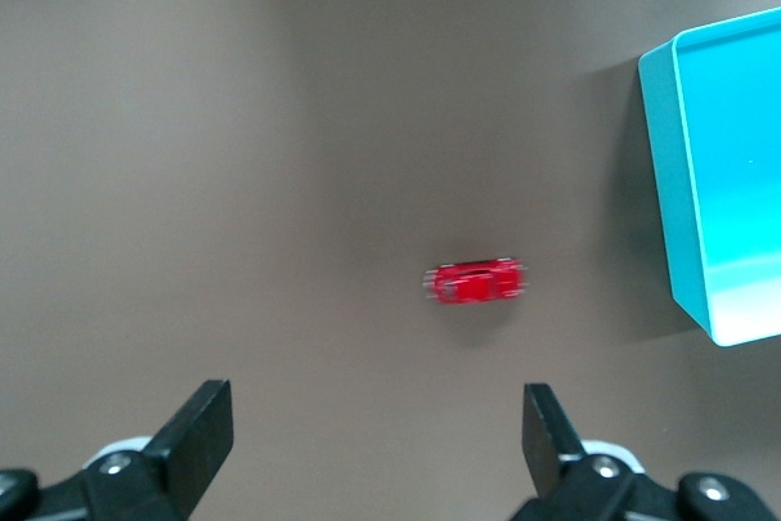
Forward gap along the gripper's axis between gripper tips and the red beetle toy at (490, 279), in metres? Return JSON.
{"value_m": 0.387}

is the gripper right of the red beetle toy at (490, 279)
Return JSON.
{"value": false}

